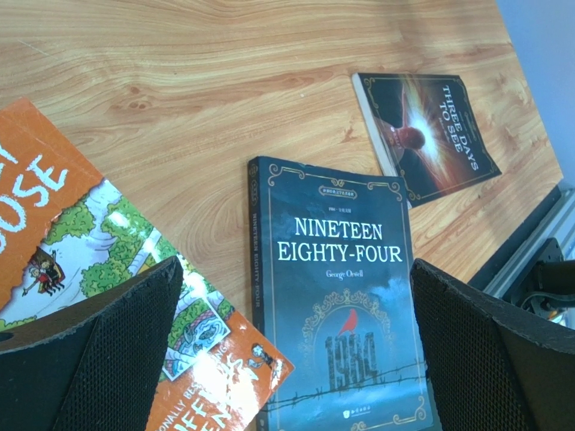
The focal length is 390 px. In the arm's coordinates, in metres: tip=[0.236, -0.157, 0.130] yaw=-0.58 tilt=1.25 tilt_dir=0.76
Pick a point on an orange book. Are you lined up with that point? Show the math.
Orange book: at (29, 235)
Where the gripper would land if lowered vertically: (210, 288)
Error right in the picture ≈ -0.087 m
Error up in the picture ≈ 0.018 m
Picture right, in the arm's axes = (cos(yaw), sin(yaw)) = (cos(-0.58), sin(-0.58)) = (0.836, -0.548)
Picture up, in the arm's axes = (-sin(yaw), cos(yaw)) = (0.548, 0.836)
Move = error right × picture right + error up × picture up = -0.087 × (0.836, -0.548) + 0.018 × (0.548, 0.836) = (-0.063, 0.063) m
Goal = tip + move = (0.236, -0.157) + (-0.063, 0.063) = (0.173, -0.094) m
Length of the move = √((-0.063)² + 0.063²) = 0.089 m
Lined up (within 0.02 m)? 0.089 ≥ 0.02, so no
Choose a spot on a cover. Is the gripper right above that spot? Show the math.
Cover: at (415, 105)
Where the gripper would land if lowered vertically: (210, 288)
Error right in the picture ≈ 0.238 m
Error up in the picture ≈ 0.225 m
Picture right, in the arm's axes = (cos(yaw), sin(yaw)) = (cos(-0.58), sin(-0.58)) = (0.836, -0.548)
Picture up, in the arm's axes = (-sin(yaw), cos(yaw)) = (0.548, 0.836)
Move = error right × picture right + error up × picture up = 0.238 × (0.836, -0.548) + 0.225 × (0.548, 0.836) = (0.322, 0.058) m
Goal = tip + move = (0.236, -0.157) + (0.322, 0.058) = (0.558, -0.099) m
Length of the move = √(0.322² + 0.058²) = 0.327 m
Lined up (within 0.02 m)? 0.327 ≥ 0.02, so no
